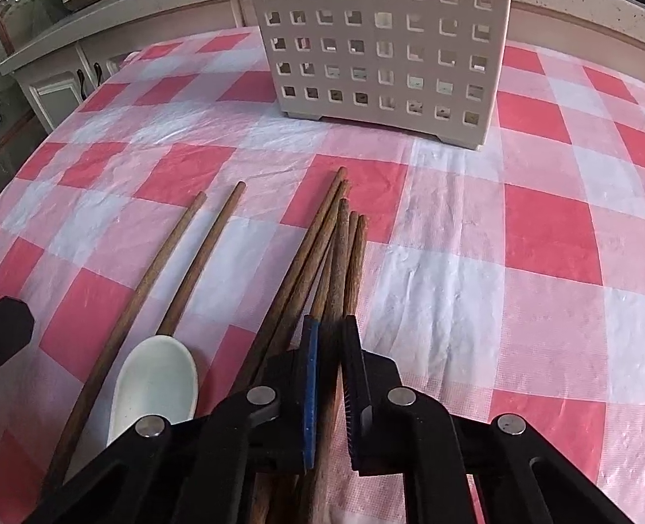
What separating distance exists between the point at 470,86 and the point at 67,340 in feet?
0.854

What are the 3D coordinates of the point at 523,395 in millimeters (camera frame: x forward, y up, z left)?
(116, -54, -78)

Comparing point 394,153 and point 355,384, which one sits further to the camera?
point 394,153

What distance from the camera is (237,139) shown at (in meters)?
0.230

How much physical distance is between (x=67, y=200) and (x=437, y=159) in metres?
0.272

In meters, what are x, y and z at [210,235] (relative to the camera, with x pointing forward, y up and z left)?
(0.178, 0.013, 0.058)

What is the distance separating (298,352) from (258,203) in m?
0.110

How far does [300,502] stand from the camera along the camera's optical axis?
0.103m

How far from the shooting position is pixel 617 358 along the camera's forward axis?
113mm

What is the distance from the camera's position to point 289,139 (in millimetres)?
222

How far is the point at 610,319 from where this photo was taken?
12.4 centimetres

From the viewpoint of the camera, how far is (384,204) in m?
0.179

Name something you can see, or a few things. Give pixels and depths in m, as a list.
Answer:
- small white spoon (156, 379): 0.124 m

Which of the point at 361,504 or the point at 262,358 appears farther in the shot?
the point at 262,358

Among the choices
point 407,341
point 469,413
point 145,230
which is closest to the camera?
point 469,413

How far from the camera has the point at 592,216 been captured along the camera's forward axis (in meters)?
0.157

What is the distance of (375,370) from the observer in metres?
0.095

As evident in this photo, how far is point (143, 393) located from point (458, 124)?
21.1cm
